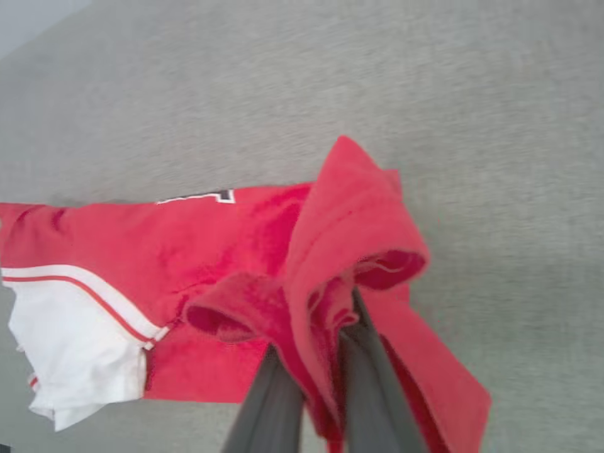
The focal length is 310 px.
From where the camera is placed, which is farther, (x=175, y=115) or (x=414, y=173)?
(x=175, y=115)

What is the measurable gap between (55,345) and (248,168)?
185 millimetres

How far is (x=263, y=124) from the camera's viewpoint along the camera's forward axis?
0.736ft

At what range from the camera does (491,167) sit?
0.169m

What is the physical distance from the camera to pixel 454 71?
18.4 centimetres

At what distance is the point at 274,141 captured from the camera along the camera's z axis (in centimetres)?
21.9

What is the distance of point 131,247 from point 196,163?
0.077m

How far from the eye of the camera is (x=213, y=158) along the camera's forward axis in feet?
0.772

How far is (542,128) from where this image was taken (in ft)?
0.534

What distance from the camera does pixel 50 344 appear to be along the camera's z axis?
0.224 m

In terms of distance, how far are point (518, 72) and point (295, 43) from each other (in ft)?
0.491

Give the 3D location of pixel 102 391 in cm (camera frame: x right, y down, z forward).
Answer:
(-13.3, 11.0, 21.0)

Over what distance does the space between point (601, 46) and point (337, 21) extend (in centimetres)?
16.2

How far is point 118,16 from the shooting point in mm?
328

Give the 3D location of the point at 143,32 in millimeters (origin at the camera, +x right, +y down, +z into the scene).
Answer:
(-154, -189, 303)

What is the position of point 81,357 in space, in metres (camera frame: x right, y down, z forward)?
(-0.149, 0.089, 0.213)

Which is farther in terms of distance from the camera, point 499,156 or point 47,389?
point 47,389

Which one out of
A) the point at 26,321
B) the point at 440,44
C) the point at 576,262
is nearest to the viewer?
the point at 576,262

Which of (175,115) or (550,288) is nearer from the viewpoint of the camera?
(550,288)

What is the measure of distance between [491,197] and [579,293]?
0.064 m

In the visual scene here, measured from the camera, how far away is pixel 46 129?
33.4 centimetres

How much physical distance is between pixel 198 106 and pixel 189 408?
231 mm

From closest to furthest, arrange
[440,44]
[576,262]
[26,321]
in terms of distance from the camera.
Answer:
[576,262] < [440,44] < [26,321]
